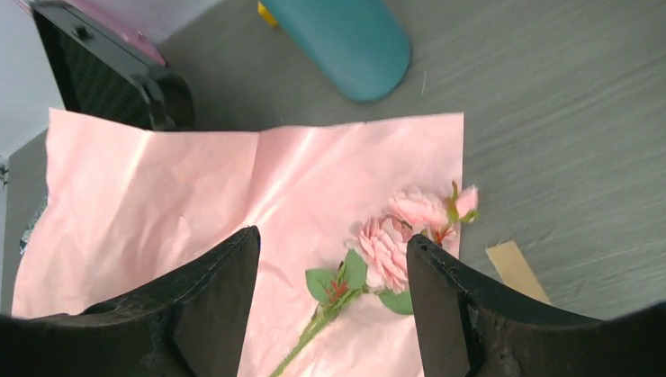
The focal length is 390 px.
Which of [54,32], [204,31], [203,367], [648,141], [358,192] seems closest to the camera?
[203,367]

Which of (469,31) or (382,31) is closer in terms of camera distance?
(382,31)

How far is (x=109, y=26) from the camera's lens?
612 millimetres

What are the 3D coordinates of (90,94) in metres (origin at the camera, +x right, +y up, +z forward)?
(-0.346, 0.134, 0.558)

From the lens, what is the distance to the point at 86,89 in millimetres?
560

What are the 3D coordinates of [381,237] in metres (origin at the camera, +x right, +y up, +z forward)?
(0.043, -0.043, 0.345)

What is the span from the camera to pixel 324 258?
44.0 cm

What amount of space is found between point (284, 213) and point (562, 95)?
1.062 ft

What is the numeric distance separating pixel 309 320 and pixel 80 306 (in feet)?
0.858

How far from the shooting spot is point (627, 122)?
0.336 meters

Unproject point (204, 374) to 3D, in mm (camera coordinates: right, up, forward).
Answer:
(-30, -44, 91)

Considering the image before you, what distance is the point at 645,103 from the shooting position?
33.4cm

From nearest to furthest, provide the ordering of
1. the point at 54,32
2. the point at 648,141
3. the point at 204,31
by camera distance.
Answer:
the point at 648,141 → the point at 54,32 → the point at 204,31

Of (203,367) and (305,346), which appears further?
(305,346)

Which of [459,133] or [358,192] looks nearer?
[459,133]

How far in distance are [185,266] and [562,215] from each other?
1.123 ft

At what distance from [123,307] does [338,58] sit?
1.148ft

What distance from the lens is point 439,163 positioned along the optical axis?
0.406m

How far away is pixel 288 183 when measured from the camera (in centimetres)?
48.7

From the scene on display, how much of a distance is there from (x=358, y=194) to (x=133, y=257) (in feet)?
0.859

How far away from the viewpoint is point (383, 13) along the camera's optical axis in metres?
0.381

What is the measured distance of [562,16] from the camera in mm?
384

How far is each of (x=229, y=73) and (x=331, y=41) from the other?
275 millimetres
